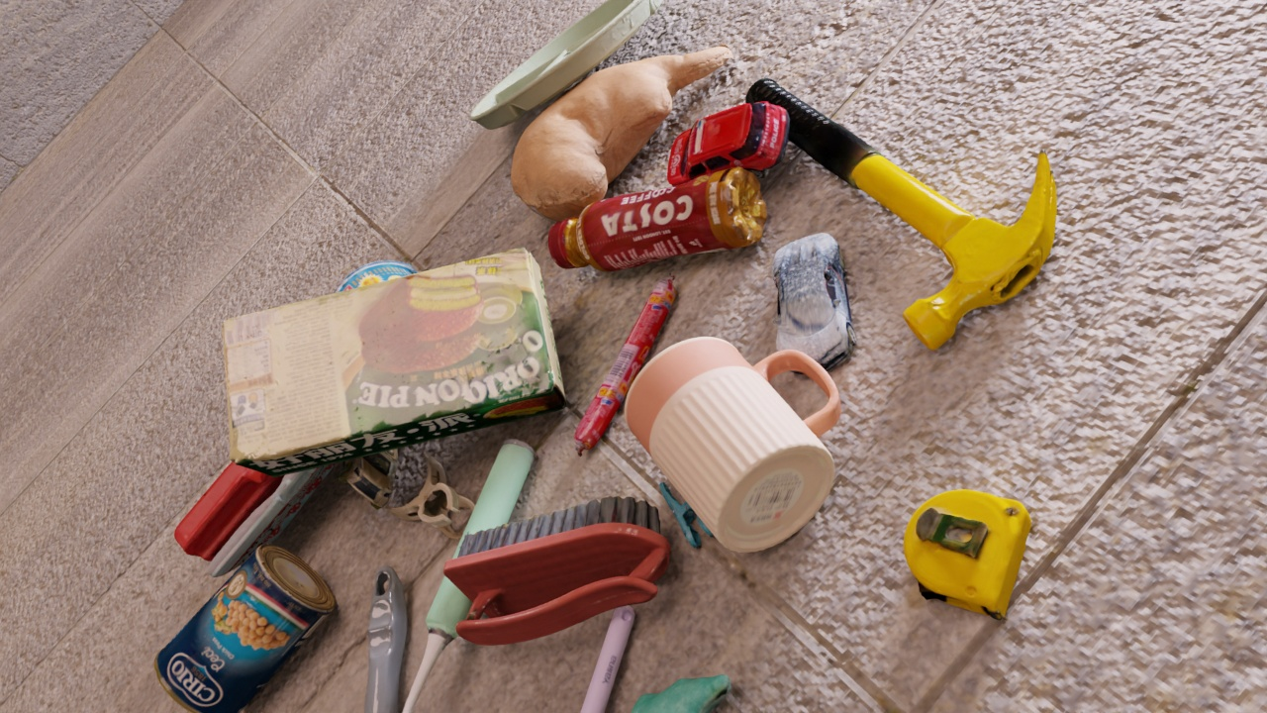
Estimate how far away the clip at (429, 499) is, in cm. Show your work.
Edge pixels: (428, 458), (455, 538)
Actual span across the view ~ 6.4 cm
Span in the image = sqrt((455 - 428)**2 + (538 - 458)**2) = 84 px
Focal length ~ 910 px
Depth = focal length * actual span / span in the image = 910 * 6.4 / 84 = 69.3 cm
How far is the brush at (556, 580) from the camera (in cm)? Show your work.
Edge pixels: (464, 594), (668, 540)
Actual span across the view ~ 12.9 cm
Span in the image = sqrt((668 - 464)**2 + (594 - 540)**2) = 211 px
Depth = focal length * actual span / span in the image = 910 * 12.9 / 211 = 55.6 cm
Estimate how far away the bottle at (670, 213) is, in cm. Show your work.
Edge pixels: (549, 254), (765, 202)
Actual span across the view ~ 17.1 cm
Span in the image = sqrt((765 - 549)**2 + (254 - 202)**2) = 222 px
Depth = focal length * actual span / span in the image = 910 * 17.1 / 222 = 70.1 cm
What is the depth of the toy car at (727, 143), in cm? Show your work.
Edge pixels: (669, 151), (788, 131)
Actual span across the view ~ 9.1 cm
Span in the image = sqrt((788 - 669)**2 + (151 - 131)**2) = 121 px
Depth = focal length * actual span / span in the image = 910 * 9.1 / 121 = 68.4 cm
